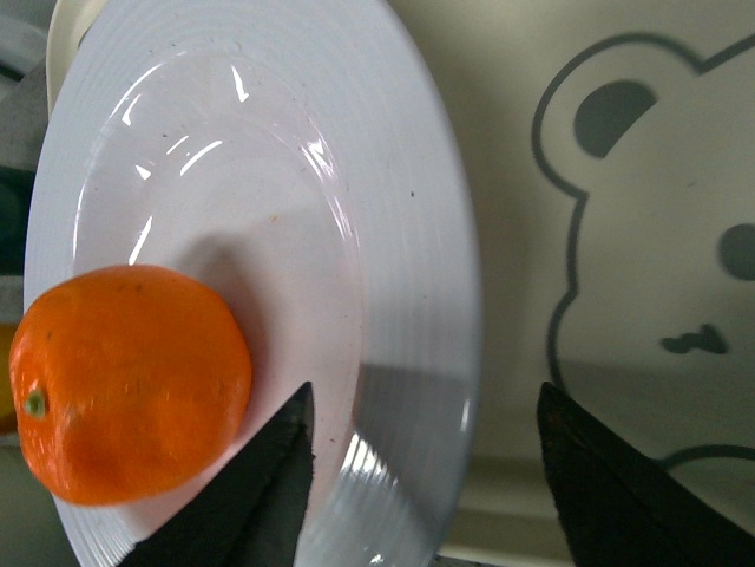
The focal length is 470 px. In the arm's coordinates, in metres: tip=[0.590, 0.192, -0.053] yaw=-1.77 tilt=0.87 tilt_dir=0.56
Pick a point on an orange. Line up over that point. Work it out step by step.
Orange: at (132, 363)
Going straight down, the gripper lands at: (414, 394)
Gap right in the picture ~ -0.068 m
Gap up in the picture ~ 0.004 m
Picture right, in the arm's axes = (cos(yaw), sin(yaw)) = (cos(-1.77), sin(-1.77)) = (-0.198, -0.980)
Picture up, in the arm's axes = (-sin(yaw), cos(yaw)) = (0.980, -0.198)
Move = gap right * picture right + gap up * picture up = -0.068 * (-0.198, -0.980) + 0.004 * (0.980, -0.198) = (0.017, 0.066) m
Target = tip + move = (0.590, 0.192) + (0.017, 0.066) = (0.607, 0.258) m
Distance to move = sqrt(0.017**2 + 0.066**2) = 0.068 m
Lined up to begin with (within 0.02 m)? 0.068 >= 0.02, so no
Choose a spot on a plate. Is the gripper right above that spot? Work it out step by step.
Plate: at (261, 148)
Going straight down, the gripper lands at: (414, 394)
Gap right in the picture ~ -0.064 m
Gap up in the picture ~ 0.070 m
Picture right, in the arm's axes = (cos(yaw), sin(yaw)) = (cos(-1.77), sin(-1.77)) = (-0.198, -0.980)
Picture up, in the arm's axes = (-sin(yaw), cos(yaw)) = (0.980, -0.198)
Move = gap right * picture right + gap up * picture up = -0.064 * (-0.198, -0.980) + 0.070 * (0.980, -0.198) = (0.081, 0.049) m
Target = tip + move = (0.590, 0.192) + (0.081, 0.049) = (0.671, 0.241) m
Distance to move = sqrt(0.081**2 + 0.049**2) = 0.095 m
Lined up (within 0.02 m)? 0.095 >= 0.02, so no
